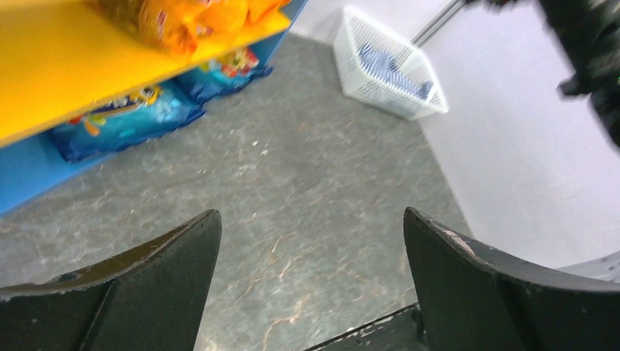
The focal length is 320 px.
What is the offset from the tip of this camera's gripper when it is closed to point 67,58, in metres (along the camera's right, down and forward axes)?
(-0.241, -0.135, 0.158)

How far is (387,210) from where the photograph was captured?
0.70 meters

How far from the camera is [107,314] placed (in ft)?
0.22

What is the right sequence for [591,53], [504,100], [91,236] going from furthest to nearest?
1. [504,100]
2. [91,236]
3. [591,53]

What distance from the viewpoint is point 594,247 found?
26.92 inches

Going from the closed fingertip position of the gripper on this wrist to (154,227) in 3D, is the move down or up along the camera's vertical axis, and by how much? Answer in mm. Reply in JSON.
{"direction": "down", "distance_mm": 48}

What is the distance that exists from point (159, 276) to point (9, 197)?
0.38 metres

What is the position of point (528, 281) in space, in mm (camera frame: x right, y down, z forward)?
(44, 22, 65)

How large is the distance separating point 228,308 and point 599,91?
47.1 centimetres

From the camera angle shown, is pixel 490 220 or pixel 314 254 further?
pixel 490 220

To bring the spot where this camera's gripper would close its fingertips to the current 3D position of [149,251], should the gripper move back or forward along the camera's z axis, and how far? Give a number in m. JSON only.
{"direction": "back", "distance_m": 0.056}

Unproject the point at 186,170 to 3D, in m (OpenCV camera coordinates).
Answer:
(-0.195, -0.009, 0.477)

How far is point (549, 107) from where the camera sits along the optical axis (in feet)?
2.47

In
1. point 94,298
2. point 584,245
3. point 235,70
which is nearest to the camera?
point 94,298

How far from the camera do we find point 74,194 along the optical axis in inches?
14.97

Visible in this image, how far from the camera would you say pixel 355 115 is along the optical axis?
0.81 metres

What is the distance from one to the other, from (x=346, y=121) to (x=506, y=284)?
0.72m

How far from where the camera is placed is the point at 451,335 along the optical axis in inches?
3.82

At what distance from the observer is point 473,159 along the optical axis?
89.3cm

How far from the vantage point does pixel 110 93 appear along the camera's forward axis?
1.040 ft

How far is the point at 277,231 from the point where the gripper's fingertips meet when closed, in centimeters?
38.0

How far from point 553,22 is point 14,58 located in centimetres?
46.8

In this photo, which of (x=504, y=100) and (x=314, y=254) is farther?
(x=504, y=100)

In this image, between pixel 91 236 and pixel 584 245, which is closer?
pixel 91 236

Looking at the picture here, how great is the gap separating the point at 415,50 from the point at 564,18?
0.79 meters

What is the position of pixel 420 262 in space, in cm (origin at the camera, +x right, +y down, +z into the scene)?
(4.1, 3.4, 12.4)

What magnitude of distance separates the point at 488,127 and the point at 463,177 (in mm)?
152
